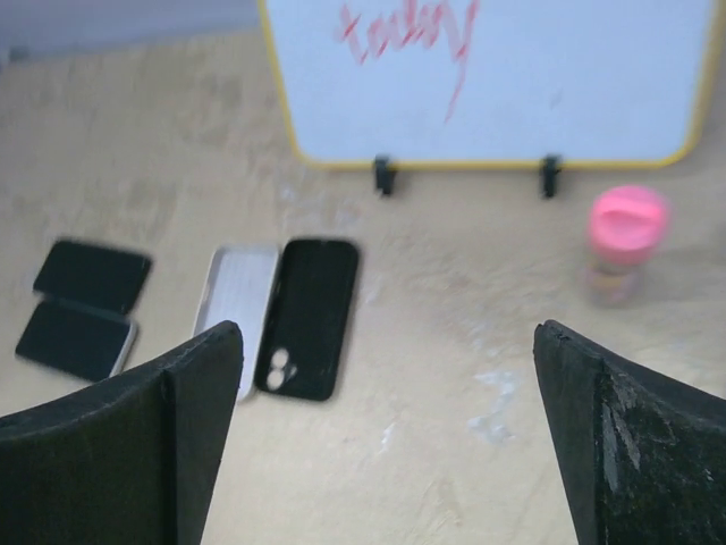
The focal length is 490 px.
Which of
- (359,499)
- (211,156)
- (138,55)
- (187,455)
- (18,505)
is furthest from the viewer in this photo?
(138,55)

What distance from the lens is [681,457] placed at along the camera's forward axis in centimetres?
7.1

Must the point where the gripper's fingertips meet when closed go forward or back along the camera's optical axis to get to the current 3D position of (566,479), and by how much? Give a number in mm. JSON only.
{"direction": "back", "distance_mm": 30}

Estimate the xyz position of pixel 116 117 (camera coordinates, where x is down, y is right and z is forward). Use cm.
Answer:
(-19.7, -31.4, 64.9)

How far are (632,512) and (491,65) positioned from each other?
36.6 cm

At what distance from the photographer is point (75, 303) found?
0.547 m

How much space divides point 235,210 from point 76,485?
0.478 metres

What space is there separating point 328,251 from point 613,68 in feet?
0.922

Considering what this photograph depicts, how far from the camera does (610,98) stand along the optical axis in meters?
0.365

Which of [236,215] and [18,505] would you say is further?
[236,215]

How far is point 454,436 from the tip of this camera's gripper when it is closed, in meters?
0.267

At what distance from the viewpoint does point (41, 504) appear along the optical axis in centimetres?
6.7

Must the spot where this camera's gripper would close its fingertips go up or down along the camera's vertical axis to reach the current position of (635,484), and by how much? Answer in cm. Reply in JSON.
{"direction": "down", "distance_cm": 2.1}

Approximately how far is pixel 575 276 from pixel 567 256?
19 mm

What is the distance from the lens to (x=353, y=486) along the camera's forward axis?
39.4 centimetres

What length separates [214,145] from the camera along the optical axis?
57.5 cm

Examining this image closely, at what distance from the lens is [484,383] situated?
1.277 feet

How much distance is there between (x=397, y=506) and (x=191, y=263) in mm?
317

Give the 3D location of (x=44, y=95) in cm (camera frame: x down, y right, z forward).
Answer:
(-24.5, -44.2, 71.2)

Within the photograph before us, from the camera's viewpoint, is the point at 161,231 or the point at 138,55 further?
the point at 138,55

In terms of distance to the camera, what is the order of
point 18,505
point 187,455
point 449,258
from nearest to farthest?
point 18,505 → point 187,455 → point 449,258

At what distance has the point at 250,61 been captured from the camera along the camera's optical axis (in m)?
0.607

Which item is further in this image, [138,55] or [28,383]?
[138,55]

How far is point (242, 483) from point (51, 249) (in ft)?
1.223

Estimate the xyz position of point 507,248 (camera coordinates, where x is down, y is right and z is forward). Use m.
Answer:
(-0.021, 0.126, 0.422)

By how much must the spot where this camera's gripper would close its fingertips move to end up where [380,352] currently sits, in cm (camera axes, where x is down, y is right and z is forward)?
(5.2, 0.8, 27.7)

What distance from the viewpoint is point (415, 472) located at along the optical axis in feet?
1.255
